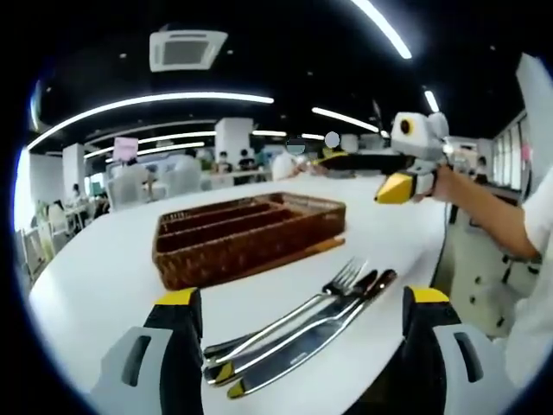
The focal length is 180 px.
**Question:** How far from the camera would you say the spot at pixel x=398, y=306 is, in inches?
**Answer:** 5.8 inches.

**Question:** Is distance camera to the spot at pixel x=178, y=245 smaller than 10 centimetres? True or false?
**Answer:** False.

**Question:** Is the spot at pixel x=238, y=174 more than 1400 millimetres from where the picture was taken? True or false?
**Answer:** True.

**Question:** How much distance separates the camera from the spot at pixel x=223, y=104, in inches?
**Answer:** 129.7 inches.

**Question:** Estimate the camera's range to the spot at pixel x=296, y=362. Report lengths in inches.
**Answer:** 4.1 inches.

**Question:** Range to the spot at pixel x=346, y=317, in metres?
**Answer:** 0.145 metres.

